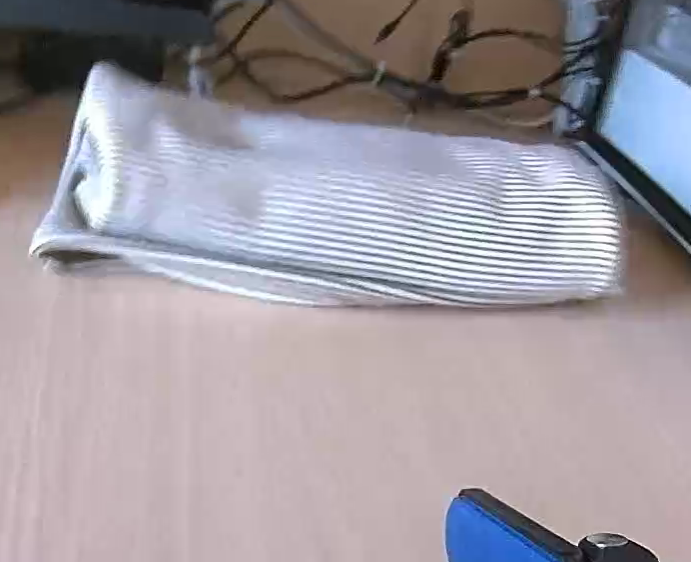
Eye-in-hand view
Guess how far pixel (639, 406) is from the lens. Roughly 35.4 cm from the viewpoint.
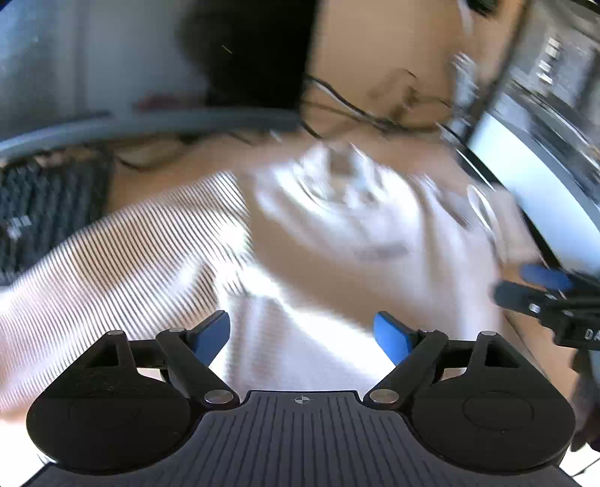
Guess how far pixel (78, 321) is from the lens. Roughly 14.6 cm from the viewpoint.
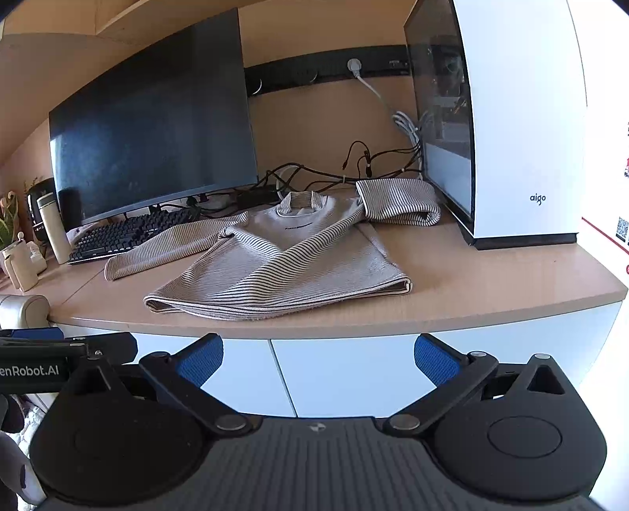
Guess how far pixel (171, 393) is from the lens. Roughly 6.2 cm from the viewpoint.
